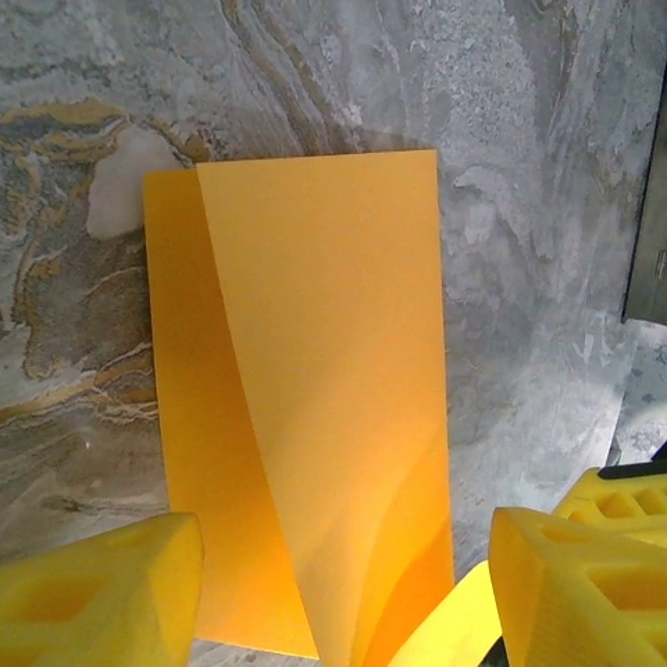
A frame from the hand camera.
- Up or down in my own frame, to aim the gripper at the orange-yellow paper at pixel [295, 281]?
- Up.
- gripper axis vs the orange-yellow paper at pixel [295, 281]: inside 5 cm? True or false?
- True.
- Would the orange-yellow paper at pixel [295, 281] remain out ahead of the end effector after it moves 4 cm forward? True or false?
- False.
